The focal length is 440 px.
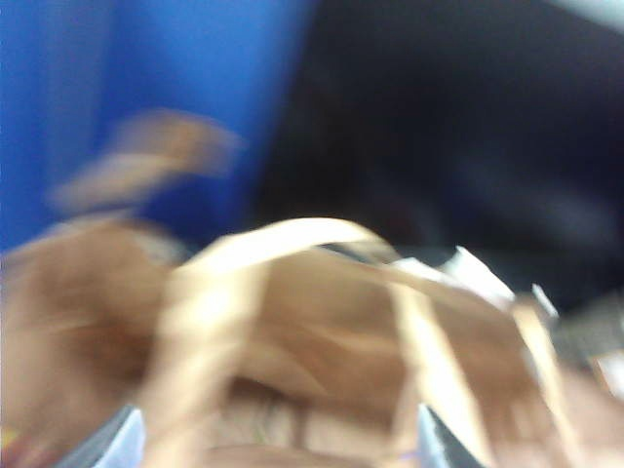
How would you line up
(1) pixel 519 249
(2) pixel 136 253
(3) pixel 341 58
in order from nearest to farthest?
(2) pixel 136 253 < (3) pixel 341 58 < (1) pixel 519 249

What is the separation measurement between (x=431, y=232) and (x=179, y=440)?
0.460 meters

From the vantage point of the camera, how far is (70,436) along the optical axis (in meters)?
0.326

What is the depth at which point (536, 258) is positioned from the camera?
0.646 m

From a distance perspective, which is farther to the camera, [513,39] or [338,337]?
[513,39]

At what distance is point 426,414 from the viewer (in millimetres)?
92

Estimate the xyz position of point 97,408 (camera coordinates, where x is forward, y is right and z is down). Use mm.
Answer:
(352, -176, 137)

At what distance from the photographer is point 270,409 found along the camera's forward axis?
444mm

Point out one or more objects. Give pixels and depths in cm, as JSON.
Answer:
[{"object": "bag", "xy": [292, 331], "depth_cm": 31.9}]

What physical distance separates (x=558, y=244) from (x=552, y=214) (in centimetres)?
5.9

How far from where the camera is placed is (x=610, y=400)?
53.8 cm

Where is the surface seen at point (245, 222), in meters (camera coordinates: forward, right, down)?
(0.498, -0.085, -0.014)

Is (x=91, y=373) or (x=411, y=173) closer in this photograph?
(x=91, y=373)

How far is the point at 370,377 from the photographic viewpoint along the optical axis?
1.159 ft

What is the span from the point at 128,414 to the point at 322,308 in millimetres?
212

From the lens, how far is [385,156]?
1.625 feet

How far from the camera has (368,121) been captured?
1.534 feet

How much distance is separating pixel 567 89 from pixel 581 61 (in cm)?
3.0
